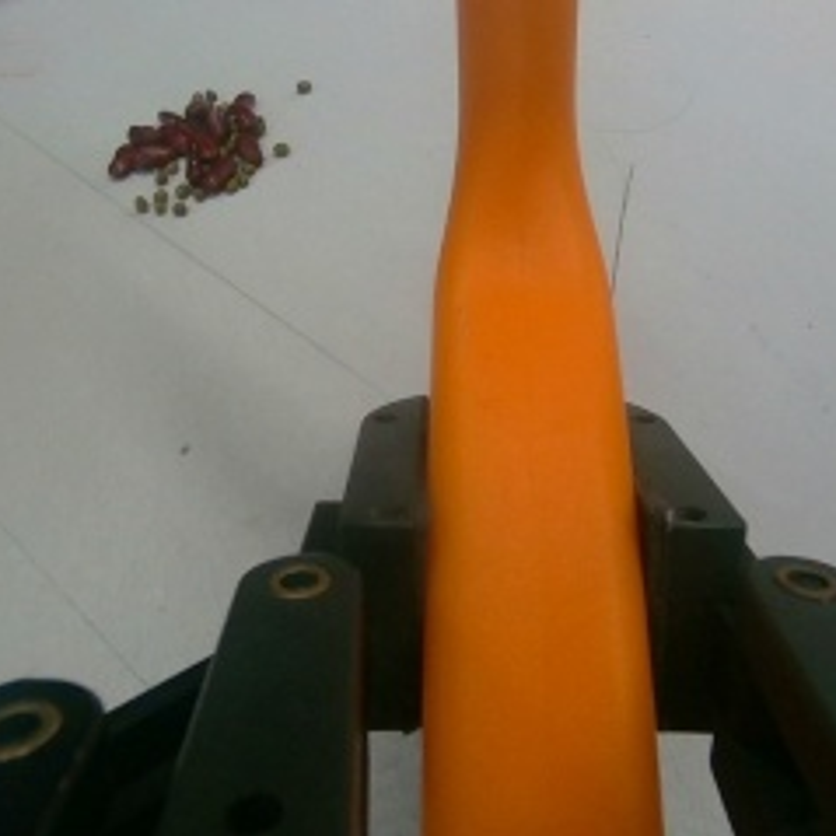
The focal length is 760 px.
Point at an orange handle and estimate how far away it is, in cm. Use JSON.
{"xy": [540, 725], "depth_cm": 7.0}
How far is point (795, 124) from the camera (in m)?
0.273
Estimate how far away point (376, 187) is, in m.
0.260
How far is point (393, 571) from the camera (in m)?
0.077
